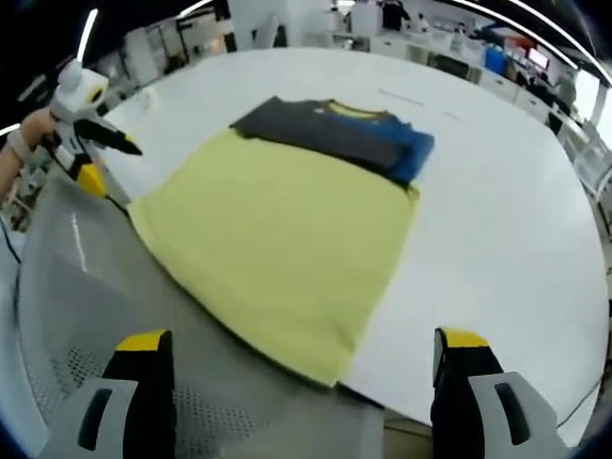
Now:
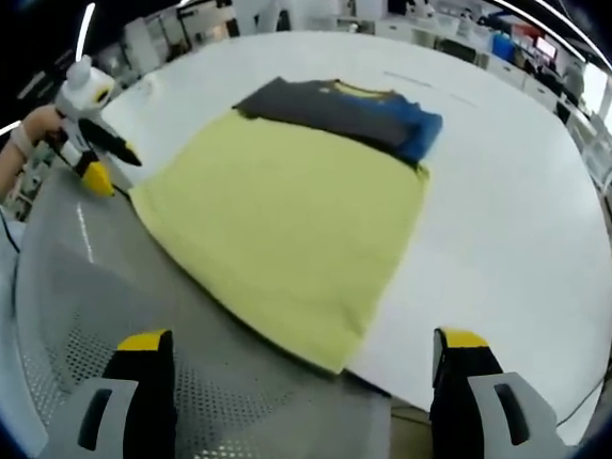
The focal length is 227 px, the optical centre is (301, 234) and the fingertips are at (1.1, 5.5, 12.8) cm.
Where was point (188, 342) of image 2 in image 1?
[185, 355]
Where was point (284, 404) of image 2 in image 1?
[280, 415]
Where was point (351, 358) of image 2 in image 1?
[344, 372]
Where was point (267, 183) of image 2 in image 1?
[263, 203]
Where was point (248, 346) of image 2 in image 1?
[244, 360]
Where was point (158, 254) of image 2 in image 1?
[156, 271]
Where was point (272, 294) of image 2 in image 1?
[268, 311]
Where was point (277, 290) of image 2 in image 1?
[272, 308]
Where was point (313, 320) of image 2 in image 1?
[307, 336]
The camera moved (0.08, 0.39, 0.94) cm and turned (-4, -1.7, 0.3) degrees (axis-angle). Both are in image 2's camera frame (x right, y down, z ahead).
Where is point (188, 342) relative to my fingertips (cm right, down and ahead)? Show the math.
In image 1: (185, 355)
Lens distortion: too large to triangulate
Depth by eye: about 17.3 cm
Right of the camera: about -10.4 cm
Down from the camera: about 9.9 cm
Offset = (right, down, depth) - fingertips = (-10.4, 9.9, 17.3) - (1.1, 5.5, 12.8) = (-11.5, 4.4, 4.5) cm
Would the fingertips close on that exact spot? no
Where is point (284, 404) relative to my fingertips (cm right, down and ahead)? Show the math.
In image 1: (280, 415)
Lens distortion: too large to triangulate
Depth by eye: about 14.0 cm
Right of the camera: about -1.3 cm
Down from the camera: about 13.2 cm
Offset = (right, down, depth) - fingertips = (-1.3, 13.2, 14.0) - (1.1, 5.5, 12.8) = (-2.4, 7.7, 1.2) cm
Would the fingertips close on that exact spot? no
